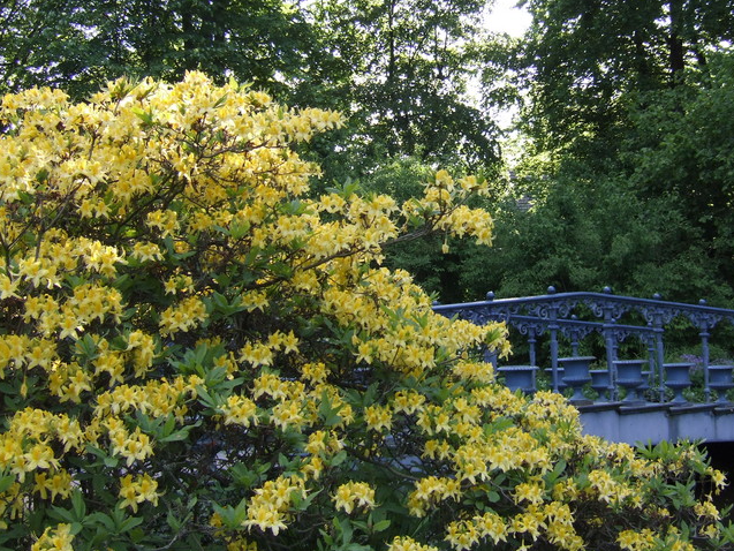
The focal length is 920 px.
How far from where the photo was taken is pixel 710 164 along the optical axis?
14.7 m

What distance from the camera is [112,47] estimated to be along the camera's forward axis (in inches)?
627

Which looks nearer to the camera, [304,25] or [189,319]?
[189,319]

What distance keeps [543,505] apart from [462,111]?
22826mm

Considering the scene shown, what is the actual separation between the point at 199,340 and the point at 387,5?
2381 cm

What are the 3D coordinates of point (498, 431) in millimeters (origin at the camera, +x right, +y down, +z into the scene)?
(416, 492, 2913)

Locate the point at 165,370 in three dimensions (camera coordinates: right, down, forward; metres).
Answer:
(-0.59, 0.28, 2.79)

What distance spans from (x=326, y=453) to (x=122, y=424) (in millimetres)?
537

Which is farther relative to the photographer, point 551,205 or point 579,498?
point 551,205

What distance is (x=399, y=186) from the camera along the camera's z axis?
15.3 metres

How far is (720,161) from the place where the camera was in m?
14.5

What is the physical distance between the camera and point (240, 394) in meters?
2.66

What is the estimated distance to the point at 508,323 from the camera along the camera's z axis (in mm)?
8484

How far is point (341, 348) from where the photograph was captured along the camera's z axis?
3002mm

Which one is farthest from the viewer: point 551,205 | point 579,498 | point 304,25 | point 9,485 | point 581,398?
point 304,25

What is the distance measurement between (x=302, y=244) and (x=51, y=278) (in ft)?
2.37

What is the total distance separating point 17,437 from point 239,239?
83cm

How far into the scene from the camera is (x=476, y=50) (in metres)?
25.9

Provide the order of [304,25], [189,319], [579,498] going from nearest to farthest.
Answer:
[189,319] → [579,498] → [304,25]

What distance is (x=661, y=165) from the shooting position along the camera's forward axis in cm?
1476

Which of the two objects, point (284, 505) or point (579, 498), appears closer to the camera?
point (284, 505)

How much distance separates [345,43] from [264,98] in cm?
2243

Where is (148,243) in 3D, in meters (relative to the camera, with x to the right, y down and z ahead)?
(-0.62, -0.09, 2.68)
